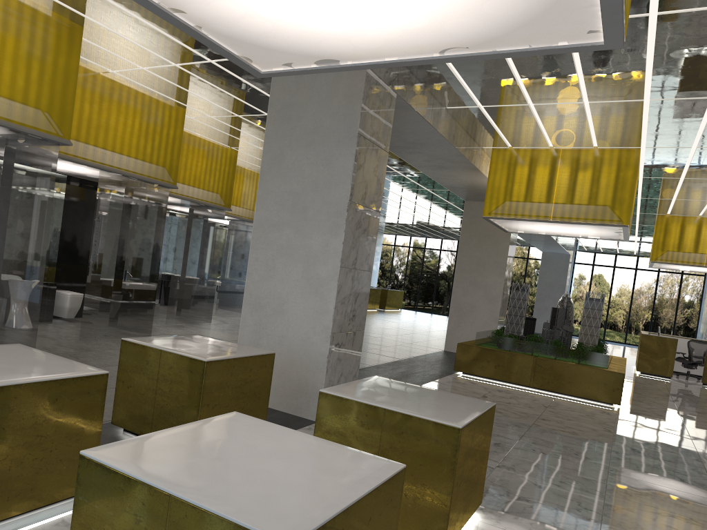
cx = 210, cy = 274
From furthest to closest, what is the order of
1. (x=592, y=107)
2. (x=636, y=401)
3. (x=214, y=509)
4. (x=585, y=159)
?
(x=636, y=401)
(x=585, y=159)
(x=592, y=107)
(x=214, y=509)

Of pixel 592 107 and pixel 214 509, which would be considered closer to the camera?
pixel 214 509

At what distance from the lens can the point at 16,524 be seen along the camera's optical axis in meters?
4.60

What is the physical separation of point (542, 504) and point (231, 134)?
13.0 m

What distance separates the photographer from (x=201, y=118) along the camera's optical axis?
15.8 m

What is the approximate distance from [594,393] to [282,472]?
13.7 metres

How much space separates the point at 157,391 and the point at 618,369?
504 inches

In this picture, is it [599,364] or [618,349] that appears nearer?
[599,364]

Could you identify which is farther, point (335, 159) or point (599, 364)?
point (599, 364)

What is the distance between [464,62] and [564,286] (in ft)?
114

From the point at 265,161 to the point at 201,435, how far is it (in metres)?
6.65

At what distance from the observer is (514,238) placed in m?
20.6

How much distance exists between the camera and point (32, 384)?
178 inches

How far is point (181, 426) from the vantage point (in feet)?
12.5

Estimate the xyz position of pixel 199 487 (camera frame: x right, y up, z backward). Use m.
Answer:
(-0.06, -1.04, -2.87)

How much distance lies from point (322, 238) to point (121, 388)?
388cm

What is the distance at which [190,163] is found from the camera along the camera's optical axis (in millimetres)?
17926

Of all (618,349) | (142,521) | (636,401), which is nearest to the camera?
(142,521)

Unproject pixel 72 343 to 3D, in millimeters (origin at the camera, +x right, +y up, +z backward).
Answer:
(-2998, -1503, -12762)

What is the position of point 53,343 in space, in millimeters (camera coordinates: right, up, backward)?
(-3325, -1469, -12473)

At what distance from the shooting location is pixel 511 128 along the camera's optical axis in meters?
12.9

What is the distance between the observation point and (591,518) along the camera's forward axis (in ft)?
20.8

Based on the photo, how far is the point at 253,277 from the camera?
9.66 metres
